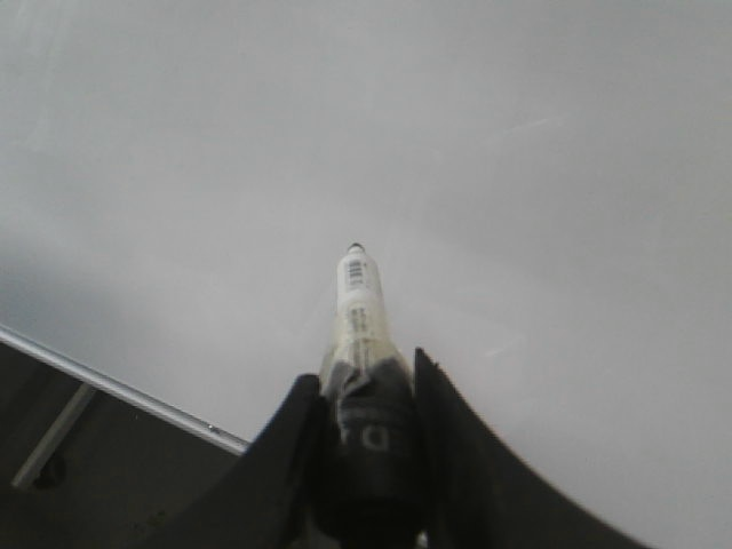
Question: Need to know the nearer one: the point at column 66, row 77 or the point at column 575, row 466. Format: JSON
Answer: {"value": "point at column 575, row 466"}

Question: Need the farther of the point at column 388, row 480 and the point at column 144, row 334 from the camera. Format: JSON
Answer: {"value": "point at column 144, row 334"}

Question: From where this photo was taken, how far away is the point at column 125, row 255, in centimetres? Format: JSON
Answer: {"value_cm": 41.9}

